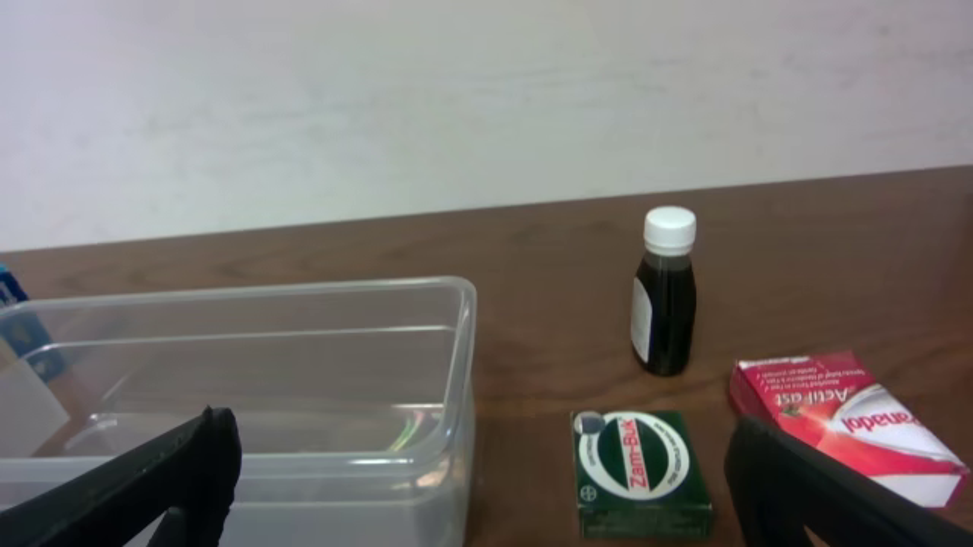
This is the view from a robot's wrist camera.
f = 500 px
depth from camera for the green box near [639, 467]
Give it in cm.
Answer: 25.2 centimeters
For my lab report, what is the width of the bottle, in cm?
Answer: 3.8 centimeters
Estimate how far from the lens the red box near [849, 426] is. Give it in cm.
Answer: 24.8 centimeters
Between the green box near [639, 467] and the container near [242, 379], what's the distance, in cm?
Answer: 26.2 centimeters
